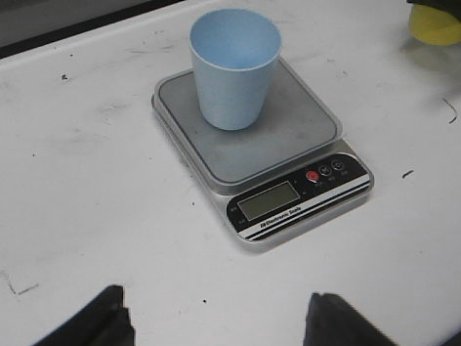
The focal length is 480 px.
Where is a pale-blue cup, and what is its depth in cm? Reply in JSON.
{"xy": [236, 43], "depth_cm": 42.8}
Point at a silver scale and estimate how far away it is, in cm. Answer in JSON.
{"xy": [279, 176], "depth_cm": 43.8}
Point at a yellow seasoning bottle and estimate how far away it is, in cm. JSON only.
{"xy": [434, 26], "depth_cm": 51.2}
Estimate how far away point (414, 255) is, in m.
0.426
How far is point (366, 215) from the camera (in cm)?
44.7
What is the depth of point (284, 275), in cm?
40.9
